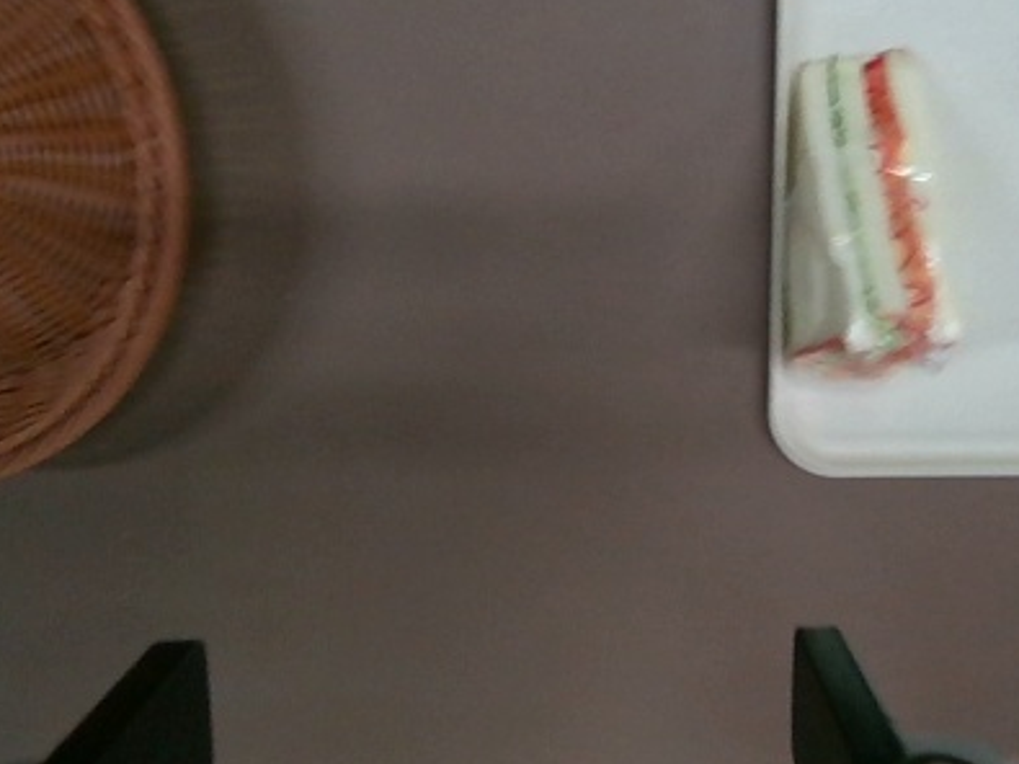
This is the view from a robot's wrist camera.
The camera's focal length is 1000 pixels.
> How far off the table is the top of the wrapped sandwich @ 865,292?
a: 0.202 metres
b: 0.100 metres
b
